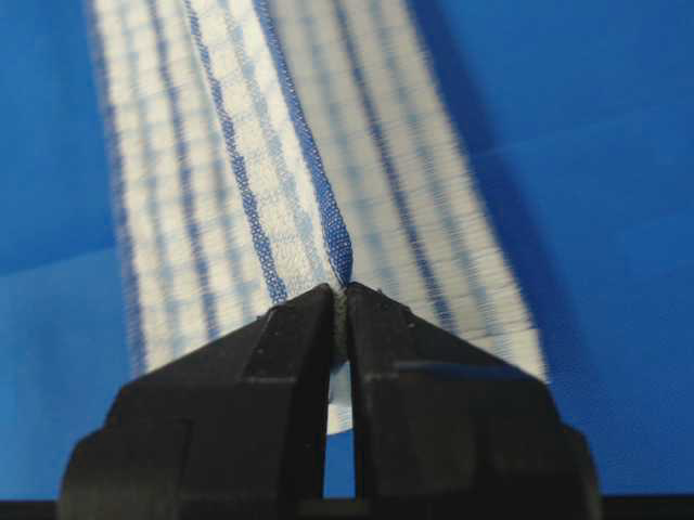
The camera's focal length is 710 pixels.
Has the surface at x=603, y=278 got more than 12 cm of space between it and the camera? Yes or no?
yes
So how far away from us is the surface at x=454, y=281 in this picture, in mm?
Its depth is about 235 mm.
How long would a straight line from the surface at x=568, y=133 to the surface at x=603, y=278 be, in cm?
Straight line: 5.4 cm.
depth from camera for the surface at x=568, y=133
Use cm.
It's about 24.4 cm away.
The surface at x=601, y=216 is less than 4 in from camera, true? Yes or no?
no
